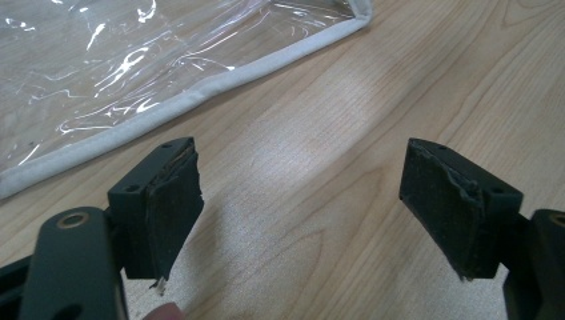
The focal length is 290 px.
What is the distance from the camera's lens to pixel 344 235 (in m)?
0.115

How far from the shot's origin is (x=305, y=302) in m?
0.103

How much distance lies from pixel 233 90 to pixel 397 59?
9.3cm

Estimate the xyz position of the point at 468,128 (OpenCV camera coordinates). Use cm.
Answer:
(9.2, -1.6, 14.2)

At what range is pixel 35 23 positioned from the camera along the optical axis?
0.163 metres

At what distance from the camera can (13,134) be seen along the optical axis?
0.426 ft

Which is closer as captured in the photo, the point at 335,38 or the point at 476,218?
the point at 476,218

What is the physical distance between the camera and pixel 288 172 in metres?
0.127

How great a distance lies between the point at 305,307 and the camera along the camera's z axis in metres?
0.103

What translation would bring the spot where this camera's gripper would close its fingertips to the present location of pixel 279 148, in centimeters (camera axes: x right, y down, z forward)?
(-0.6, -0.1, 2.5)

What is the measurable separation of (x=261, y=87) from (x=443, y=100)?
0.094 meters

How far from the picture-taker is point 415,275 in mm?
109

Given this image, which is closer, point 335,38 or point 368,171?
point 368,171

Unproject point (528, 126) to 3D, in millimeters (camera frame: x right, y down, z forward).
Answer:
(123, -17, 144)

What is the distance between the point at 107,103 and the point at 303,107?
0.312ft

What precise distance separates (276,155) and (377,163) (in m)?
0.046

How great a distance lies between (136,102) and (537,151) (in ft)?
0.638

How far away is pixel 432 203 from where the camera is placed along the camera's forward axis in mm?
86

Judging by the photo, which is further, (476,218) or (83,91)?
(83,91)

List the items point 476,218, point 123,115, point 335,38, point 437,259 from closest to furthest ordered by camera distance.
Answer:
1. point 476,218
2. point 437,259
3. point 123,115
4. point 335,38

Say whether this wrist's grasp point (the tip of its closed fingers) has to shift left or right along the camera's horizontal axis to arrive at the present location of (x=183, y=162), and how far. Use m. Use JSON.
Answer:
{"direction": "left", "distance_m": 0.036}

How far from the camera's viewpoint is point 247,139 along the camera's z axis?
0.134 metres

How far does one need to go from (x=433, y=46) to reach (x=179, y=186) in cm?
16.4

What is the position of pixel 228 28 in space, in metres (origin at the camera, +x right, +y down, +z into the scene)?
(-0.031, -0.076, 0.167)

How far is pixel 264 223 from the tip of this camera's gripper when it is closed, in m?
0.033

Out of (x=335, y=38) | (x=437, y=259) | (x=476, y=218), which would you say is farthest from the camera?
(x=335, y=38)

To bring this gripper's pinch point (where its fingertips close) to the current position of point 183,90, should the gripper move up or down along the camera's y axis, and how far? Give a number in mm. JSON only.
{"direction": "up", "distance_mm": 31}
